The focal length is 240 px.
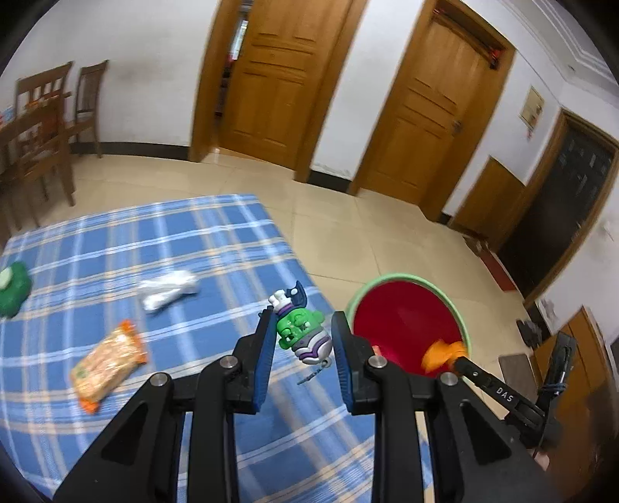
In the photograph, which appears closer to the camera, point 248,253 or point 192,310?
point 192,310

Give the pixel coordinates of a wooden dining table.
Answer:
(6,131)

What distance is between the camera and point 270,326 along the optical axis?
107 millimetres

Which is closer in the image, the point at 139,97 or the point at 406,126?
the point at 139,97

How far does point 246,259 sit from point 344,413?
232mm

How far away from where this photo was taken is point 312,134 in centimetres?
160.1

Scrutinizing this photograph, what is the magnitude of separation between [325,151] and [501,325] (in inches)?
74.00

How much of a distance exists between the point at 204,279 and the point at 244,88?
2.00 metres

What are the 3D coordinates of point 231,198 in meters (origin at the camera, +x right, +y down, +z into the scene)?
(-0.141, -0.107, 0.424)

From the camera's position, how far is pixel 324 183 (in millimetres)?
1853

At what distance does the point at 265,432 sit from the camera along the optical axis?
0.561ft

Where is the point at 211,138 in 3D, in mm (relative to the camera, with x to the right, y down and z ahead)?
(-845, -1036, 1806)

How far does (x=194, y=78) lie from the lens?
3.975 feet

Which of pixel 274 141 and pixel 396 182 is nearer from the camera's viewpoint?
pixel 274 141

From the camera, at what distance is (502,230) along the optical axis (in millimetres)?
2016

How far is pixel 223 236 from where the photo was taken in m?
0.34

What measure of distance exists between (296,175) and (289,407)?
5.927ft

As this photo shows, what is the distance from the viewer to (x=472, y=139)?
1541 mm
